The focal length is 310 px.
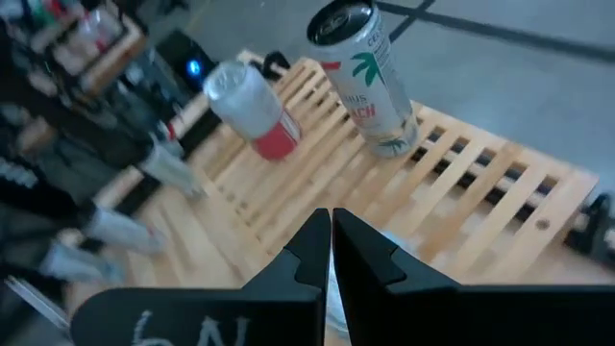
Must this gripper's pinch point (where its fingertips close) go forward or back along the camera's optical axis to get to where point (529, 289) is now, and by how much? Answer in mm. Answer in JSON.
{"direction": "back", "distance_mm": 73}

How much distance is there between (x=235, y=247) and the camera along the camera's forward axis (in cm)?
58.2

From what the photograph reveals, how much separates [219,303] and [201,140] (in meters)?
0.805

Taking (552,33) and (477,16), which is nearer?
(552,33)

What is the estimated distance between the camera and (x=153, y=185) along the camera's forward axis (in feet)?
2.602

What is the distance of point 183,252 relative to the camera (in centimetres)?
63.8

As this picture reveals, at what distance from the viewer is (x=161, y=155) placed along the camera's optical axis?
602 mm

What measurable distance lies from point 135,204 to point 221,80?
1.926 ft

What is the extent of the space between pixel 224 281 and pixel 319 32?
1.535 ft

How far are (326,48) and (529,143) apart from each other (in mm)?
1342

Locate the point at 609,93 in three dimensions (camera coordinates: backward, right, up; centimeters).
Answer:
(-120.1, 118.1, 29.7)

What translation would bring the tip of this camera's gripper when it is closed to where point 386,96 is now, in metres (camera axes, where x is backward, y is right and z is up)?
(-0.150, 0.057, 0.080)

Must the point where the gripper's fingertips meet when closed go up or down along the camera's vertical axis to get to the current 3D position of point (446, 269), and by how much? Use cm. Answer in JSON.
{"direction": "down", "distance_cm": 6.3}

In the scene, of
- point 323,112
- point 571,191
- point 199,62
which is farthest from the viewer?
point 199,62

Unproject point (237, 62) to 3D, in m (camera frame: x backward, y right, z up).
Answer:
(-0.332, -0.072, 0.114)

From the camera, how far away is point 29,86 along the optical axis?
0.518 metres

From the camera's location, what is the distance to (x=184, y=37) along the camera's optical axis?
2.086m

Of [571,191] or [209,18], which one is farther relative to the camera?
[209,18]

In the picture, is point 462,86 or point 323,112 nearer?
point 323,112

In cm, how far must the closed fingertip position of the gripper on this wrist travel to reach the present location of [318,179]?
25.3

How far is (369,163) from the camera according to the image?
34.0cm

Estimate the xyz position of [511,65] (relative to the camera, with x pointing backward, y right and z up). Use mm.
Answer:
(-1453, 969, 491)

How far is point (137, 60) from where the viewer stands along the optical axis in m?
1.545

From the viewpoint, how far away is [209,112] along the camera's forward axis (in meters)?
0.822

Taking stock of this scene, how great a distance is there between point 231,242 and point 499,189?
0.464m

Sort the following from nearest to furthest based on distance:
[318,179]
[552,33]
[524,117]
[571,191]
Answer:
[571,191] < [318,179] < [524,117] < [552,33]

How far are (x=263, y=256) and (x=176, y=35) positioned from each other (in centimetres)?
225.6
